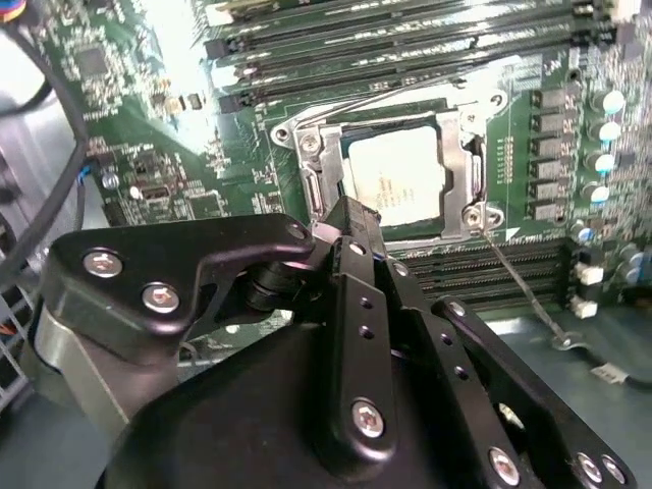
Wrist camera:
Point (127, 289) sits 2.7 inches from the camera.
The real-world distance between point (447, 463) and point (297, 33) is approximately 6.2 inches.
The z-distance from the camera to point (357, 100) is 6.9 inches.
From the viewpoint of this photo, point (243, 364) is 2.9 inches away.
The depth of point (297, 33) is 6.4 inches.
From where the picture was taken, point (386, 161) is about 7.1 inches away.
